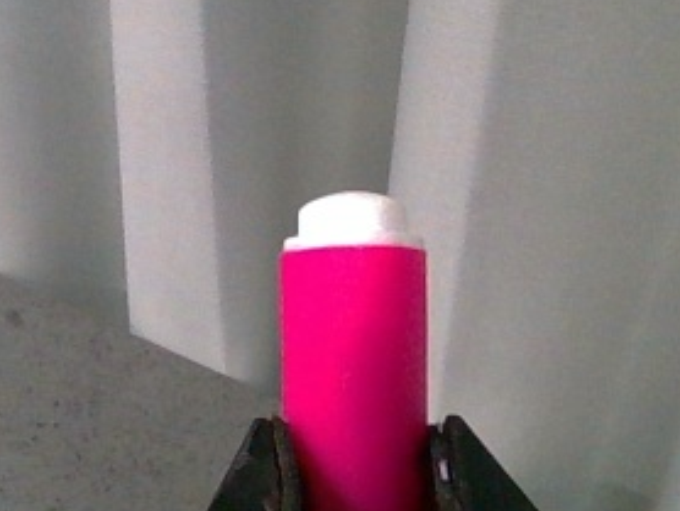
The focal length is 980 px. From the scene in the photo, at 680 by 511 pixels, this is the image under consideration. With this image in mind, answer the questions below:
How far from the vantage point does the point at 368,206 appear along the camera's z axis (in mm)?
98

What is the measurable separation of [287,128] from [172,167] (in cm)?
5.7

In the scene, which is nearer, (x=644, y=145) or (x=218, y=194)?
(x=644, y=145)

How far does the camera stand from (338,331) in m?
0.093

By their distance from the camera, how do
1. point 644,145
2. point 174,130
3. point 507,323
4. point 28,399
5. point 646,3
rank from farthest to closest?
point 28,399
point 174,130
point 507,323
point 644,145
point 646,3

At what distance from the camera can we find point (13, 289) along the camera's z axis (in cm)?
55.7

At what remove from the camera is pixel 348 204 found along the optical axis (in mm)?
98

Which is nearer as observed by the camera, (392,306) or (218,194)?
(392,306)

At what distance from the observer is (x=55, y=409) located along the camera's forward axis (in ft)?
1.560

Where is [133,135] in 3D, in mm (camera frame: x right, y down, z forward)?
(-98, -57, 455)

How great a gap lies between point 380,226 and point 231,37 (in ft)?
1.079

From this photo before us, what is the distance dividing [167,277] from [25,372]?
3.59 inches

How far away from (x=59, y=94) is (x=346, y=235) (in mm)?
452

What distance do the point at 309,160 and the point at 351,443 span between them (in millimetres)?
375

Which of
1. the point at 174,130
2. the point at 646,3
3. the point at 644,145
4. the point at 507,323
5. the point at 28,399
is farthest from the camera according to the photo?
the point at 28,399

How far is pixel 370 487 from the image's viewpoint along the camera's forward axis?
9.1 centimetres

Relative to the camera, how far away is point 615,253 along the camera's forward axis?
0.406m

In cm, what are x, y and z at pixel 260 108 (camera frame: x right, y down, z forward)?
(-3.6, -6.6, 43.5)

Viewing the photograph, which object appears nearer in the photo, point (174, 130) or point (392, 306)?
point (392, 306)

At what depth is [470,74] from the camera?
33.7cm

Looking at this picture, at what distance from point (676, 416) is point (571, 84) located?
0.171 metres

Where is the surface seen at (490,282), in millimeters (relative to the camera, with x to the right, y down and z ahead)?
(59, 10, 393)

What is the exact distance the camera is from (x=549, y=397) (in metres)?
0.444
